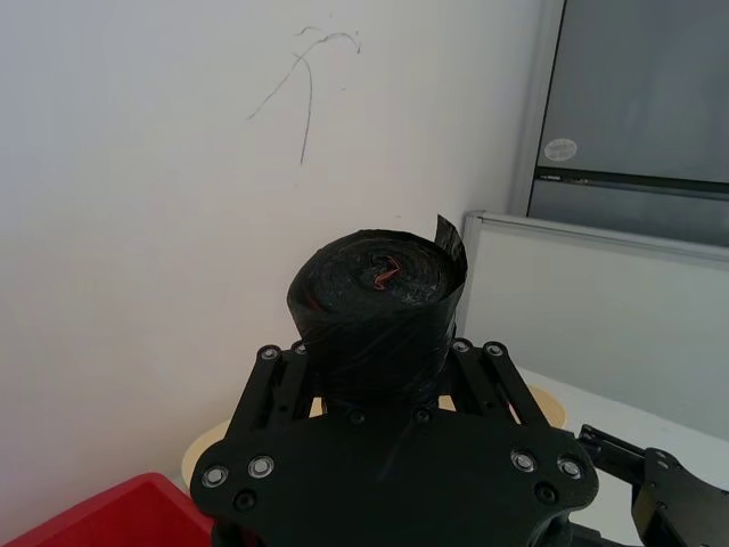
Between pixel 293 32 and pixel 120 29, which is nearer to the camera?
pixel 120 29

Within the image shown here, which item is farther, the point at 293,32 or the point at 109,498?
the point at 293,32

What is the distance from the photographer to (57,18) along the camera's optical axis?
27.1 cm

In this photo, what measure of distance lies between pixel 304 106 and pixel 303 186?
0.264 ft

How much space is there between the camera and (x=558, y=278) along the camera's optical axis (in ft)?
2.65

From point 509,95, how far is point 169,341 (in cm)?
76.3

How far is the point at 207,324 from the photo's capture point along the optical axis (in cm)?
43.4

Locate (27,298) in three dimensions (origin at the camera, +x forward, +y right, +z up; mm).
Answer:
(302, -229, -15)

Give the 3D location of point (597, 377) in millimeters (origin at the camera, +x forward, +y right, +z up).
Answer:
(802, 421, -184)

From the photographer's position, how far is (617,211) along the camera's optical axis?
948 mm

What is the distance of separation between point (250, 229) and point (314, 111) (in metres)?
0.14

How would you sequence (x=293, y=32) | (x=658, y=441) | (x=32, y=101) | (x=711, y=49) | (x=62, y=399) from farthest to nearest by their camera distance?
(x=711, y=49) → (x=658, y=441) → (x=293, y=32) → (x=62, y=399) → (x=32, y=101)

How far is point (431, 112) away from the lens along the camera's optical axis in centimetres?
63.7

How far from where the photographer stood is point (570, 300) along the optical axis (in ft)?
2.63

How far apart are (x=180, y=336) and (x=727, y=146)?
988mm

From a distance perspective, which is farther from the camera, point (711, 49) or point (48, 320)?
point (711, 49)

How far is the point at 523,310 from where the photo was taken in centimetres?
85.2

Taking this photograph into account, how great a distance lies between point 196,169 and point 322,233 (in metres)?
0.18

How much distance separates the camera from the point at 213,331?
44.2 cm

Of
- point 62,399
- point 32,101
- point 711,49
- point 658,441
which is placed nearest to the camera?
point 32,101

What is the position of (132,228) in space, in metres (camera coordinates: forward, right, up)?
(0.348, -0.180, 0.037)

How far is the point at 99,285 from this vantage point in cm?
34.0

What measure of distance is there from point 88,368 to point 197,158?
0.19 meters
